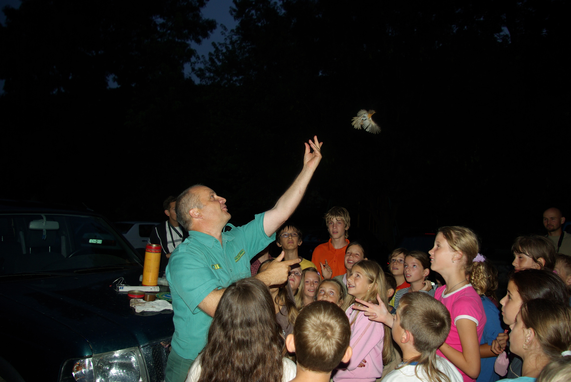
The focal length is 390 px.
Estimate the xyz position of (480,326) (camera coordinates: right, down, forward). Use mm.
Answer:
(1431, 994, 2844)

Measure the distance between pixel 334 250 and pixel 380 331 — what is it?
212cm

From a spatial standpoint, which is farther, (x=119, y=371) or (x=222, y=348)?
(x=119, y=371)

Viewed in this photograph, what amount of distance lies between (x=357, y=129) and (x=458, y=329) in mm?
10036

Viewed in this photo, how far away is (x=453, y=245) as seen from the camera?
119 inches

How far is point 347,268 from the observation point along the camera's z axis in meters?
4.50

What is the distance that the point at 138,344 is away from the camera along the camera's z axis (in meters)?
2.50

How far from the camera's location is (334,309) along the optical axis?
2.03 m

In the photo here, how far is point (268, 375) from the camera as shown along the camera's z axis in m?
1.93

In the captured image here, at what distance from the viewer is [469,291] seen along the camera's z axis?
9.46ft

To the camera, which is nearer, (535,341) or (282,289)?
(535,341)

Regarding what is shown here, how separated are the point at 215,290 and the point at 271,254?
10174 millimetres

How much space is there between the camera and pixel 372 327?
3.11 m

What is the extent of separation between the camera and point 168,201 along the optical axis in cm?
643

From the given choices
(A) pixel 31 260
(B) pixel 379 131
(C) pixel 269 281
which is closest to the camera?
(C) pixel 269 281

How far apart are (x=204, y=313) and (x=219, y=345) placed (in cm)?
47

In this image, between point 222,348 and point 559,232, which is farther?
point 559,232

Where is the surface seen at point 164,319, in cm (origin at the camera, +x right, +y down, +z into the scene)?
(-87, 93, 278)

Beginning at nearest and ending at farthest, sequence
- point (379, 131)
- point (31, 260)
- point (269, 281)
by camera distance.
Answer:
point (269, 281) → point (31, 260) → point (379, 131)

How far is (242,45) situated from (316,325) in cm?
2207

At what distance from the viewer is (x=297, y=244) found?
506 centimetres

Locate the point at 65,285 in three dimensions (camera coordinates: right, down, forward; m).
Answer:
(-1.86, 0.80, 3.27)

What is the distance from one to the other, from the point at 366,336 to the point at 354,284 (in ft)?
1.72
